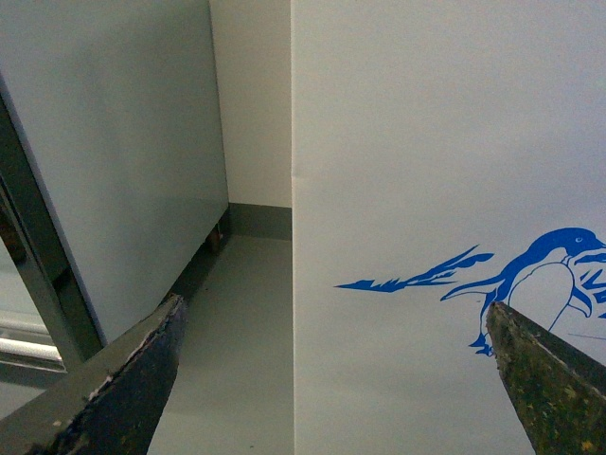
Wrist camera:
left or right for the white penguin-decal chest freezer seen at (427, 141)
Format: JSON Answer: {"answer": "right"}
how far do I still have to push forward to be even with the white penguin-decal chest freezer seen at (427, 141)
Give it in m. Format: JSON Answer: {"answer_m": 0.160}
